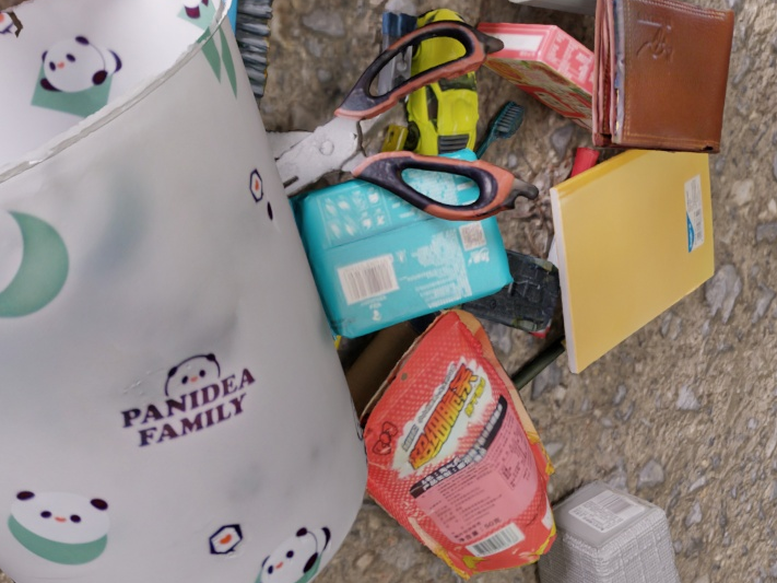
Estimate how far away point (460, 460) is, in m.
0.640
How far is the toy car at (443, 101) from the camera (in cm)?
65.3
